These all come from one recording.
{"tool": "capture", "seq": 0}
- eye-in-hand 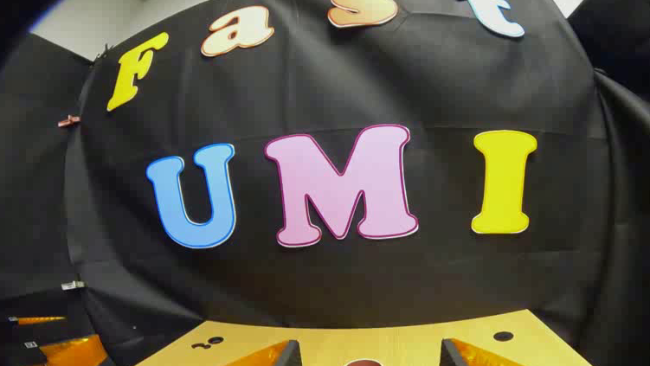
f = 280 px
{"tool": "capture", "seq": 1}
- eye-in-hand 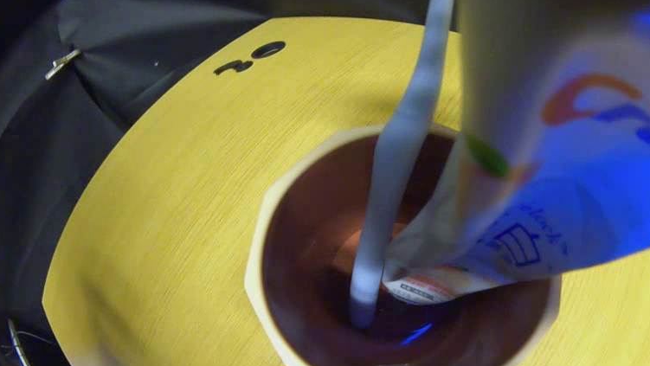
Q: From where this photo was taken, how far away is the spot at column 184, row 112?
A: Roughly 35.1 centimeters.
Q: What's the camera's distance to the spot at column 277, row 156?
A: Roughly 25.2 centimeters.
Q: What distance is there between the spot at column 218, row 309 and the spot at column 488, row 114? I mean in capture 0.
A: Roughly 108.6 centimeters.
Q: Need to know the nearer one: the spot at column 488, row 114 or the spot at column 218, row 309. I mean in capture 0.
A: The spot at column 488, row 114.
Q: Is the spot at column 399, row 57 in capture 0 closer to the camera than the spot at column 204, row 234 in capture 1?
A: No.
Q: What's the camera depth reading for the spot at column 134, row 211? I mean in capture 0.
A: Roughly 79.0 centimeters.
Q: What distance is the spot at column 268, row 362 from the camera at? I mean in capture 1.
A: Roughly 15.5 centimeters.
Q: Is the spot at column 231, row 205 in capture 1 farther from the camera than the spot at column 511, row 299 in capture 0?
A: No.
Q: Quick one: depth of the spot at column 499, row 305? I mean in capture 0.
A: Roughly 62.5 centimeters.
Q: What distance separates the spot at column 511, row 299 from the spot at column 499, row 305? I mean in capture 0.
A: Roughly 4.1 centimeters.
